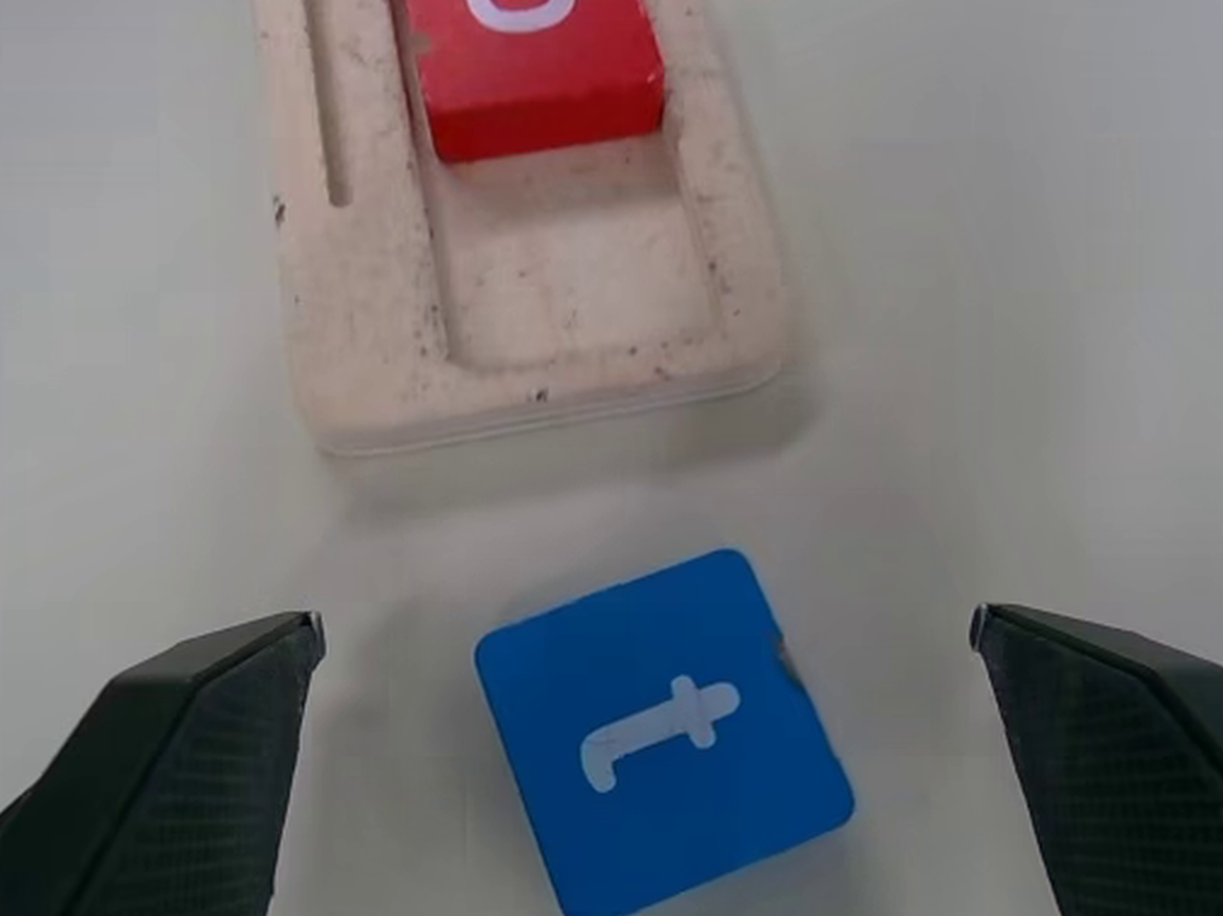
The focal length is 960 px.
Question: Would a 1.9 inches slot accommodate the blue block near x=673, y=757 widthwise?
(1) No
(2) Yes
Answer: 2

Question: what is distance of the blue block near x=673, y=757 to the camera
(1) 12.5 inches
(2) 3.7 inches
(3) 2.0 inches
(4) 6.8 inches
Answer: 2

